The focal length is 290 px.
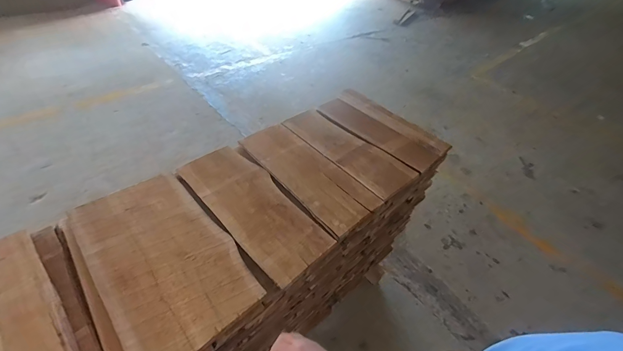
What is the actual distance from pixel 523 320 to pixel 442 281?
45.7cm

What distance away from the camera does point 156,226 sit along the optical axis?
2.593 feet

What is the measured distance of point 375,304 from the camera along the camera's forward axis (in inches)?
62.19

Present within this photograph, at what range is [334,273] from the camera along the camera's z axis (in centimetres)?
106.8

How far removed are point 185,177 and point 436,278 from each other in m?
1.550

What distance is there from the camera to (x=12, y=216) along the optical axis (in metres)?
1.785

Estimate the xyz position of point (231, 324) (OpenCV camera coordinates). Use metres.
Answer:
(-0.174, 0.325, 0.637)

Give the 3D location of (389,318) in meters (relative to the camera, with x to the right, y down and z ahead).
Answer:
(0.414, 0.754, 1.542)

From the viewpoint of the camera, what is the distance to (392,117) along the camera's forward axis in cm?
126.4

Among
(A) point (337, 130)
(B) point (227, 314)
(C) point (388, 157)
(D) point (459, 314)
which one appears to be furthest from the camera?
(D) point (459, 314)

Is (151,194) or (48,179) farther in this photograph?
(48,179)

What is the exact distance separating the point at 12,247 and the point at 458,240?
7.083ft

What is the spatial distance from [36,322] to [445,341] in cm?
164.5

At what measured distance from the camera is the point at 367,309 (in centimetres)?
153.3

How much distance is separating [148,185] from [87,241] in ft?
0.714

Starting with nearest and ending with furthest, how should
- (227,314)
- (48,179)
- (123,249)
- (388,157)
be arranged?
(227,314) → (123,249) → (388,157) → (48,179)

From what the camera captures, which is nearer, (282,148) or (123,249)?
(123,249)

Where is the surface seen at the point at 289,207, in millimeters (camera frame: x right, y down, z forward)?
(-66, 95, 878)

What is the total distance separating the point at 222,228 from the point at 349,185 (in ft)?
1.380

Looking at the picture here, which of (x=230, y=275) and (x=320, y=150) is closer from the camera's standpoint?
(x=230, y=275)

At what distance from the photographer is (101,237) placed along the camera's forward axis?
0.746 metres

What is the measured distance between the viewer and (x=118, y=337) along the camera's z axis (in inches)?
23.14

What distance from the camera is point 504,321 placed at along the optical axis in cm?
162.5
